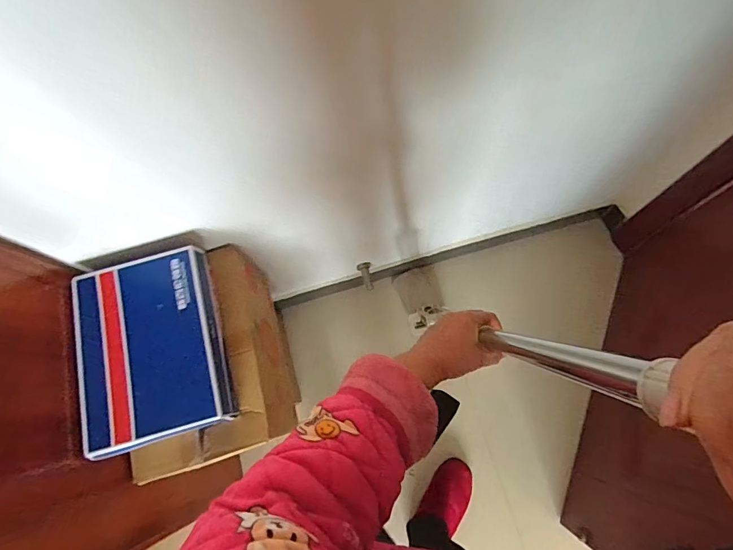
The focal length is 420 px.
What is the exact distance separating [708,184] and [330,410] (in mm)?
1071

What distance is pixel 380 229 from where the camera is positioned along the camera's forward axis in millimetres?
1025

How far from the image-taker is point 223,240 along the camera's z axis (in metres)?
0.842

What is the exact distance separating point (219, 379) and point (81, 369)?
0.745 feet

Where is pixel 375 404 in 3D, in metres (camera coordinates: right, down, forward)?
(0.008, 0.115, 0.371)

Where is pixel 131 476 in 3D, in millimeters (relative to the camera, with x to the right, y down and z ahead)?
(-425, 365, 752)

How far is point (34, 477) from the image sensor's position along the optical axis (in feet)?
2.166

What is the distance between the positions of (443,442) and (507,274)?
61.3 cm

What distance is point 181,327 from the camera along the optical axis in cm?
72.1

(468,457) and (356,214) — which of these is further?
(468,457)

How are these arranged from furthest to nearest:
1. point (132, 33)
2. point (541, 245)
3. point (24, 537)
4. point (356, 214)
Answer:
point (541, 245) → point (356, 214) → point (132, 33) → point (24, 537)

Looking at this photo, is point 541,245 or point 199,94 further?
point 541,245

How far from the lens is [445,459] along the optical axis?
1.196 m

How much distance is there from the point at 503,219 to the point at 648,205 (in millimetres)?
383

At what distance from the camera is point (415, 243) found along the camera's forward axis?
1.193 meters

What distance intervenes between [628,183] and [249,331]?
1.094 meters

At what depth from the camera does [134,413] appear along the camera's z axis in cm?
67.4

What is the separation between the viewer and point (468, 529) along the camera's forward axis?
1.121 metres

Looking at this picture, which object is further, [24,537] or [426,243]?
[426,243]

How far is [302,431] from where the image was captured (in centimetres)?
35.4

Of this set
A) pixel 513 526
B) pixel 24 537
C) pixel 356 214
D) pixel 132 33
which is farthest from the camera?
pixel 513 526

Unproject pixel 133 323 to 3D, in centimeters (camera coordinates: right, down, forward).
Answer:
(-40.1, 8.4, 71.7)

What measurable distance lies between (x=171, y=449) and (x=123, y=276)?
0.333m
